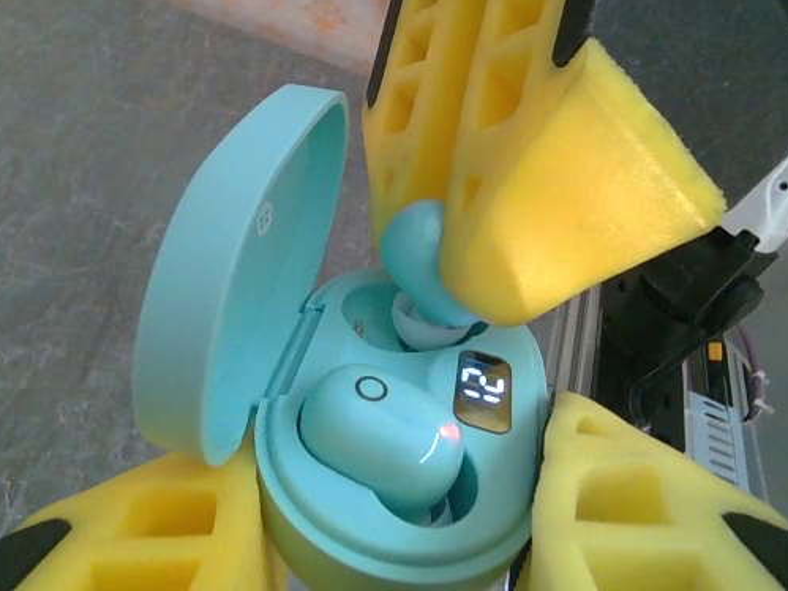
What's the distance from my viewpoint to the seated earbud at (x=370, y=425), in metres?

Looks like 0.073 m.

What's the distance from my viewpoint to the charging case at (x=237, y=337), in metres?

Looks like 0.081 m.

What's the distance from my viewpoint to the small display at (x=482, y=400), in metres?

Looks like 0.087 m.

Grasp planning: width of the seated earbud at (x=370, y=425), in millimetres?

I'd say 13 mm.

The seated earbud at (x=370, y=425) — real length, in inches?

Looks like 0.8 in.

